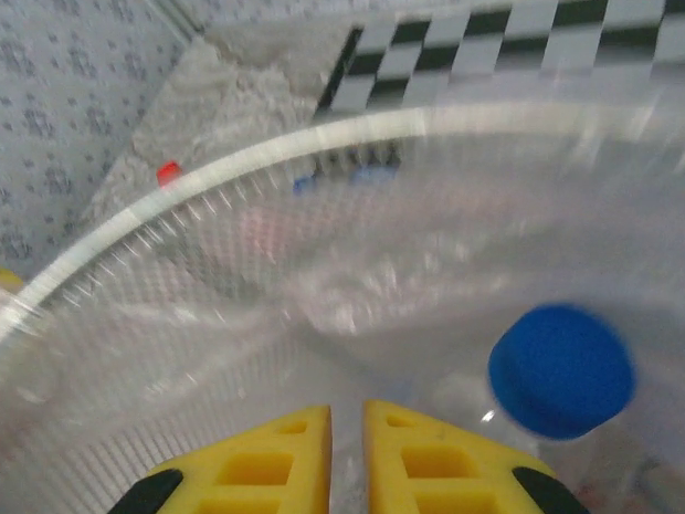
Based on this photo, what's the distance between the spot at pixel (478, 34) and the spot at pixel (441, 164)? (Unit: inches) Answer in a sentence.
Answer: I get 15.6 inches.
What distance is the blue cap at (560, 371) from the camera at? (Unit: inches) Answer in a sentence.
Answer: The camera is 4.0 inches from the blue cap at (560, 371).
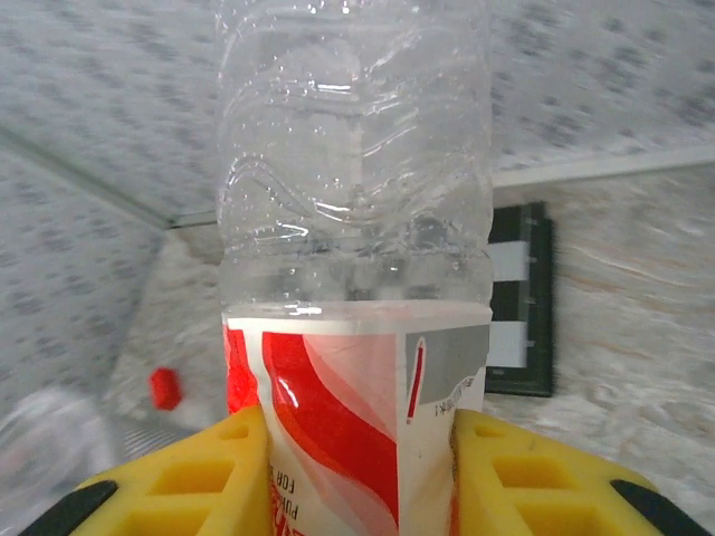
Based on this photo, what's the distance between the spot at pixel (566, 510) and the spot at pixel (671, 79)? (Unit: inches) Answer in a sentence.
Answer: I get 16.9 inches.
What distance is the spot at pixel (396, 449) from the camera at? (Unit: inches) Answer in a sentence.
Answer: The camera is 2.8 inches from the spot at pixel (396, 449).
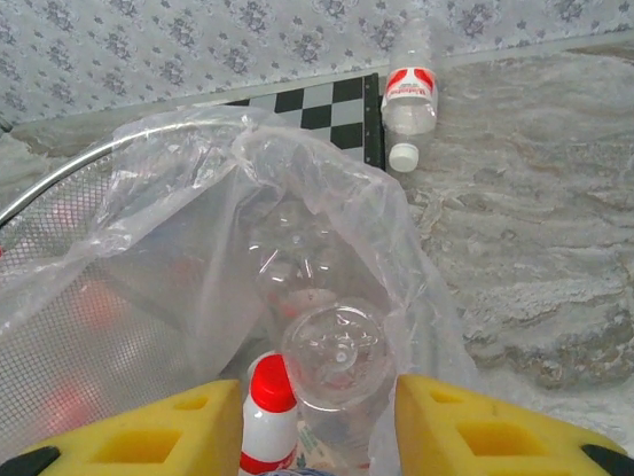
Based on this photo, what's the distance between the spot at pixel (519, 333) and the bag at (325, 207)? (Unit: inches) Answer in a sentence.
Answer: I get 11.4 inches.
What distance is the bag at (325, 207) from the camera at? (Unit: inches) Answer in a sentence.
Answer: The camera is 8.0 inches from the bag at (325, 207).
